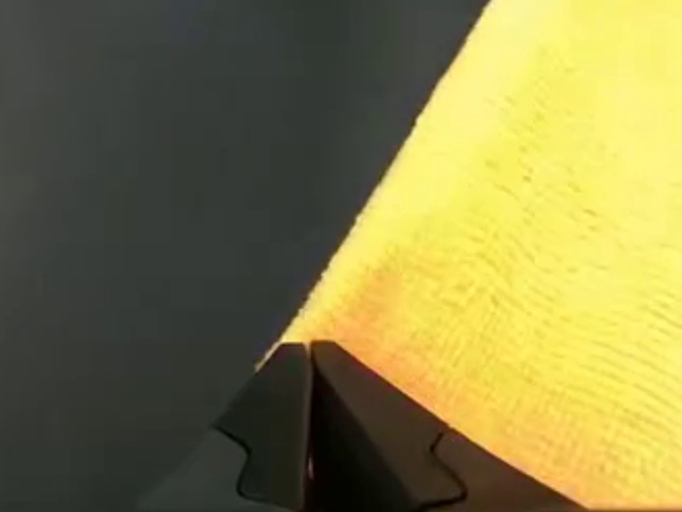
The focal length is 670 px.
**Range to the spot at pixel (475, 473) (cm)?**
6.6 cm

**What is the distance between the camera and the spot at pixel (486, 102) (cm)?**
13.5 cm

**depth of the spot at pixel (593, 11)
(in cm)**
14.1 cm

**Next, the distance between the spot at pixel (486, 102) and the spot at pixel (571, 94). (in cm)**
1.5 cm

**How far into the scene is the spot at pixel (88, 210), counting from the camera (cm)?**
13.5 cm

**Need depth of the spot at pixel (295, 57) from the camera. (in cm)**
14.5 cm

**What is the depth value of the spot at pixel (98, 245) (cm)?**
13.2 cm

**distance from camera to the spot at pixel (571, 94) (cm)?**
13.4 cm

